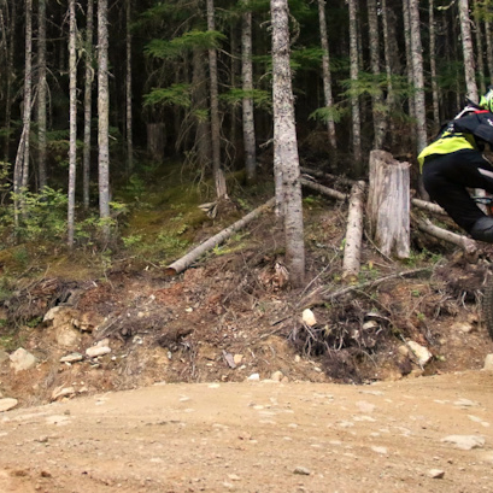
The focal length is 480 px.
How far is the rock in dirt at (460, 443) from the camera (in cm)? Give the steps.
Edges: (440, 440), (485, 441)
Physical size: about 31.7 cm
Size in the image = sqrt((485 - 440)^2 + (441 - 440)^2) = 45 px
Distance = focal length * physical size / size in the image = 480 * 31.7 / 45 = 338.1 cm
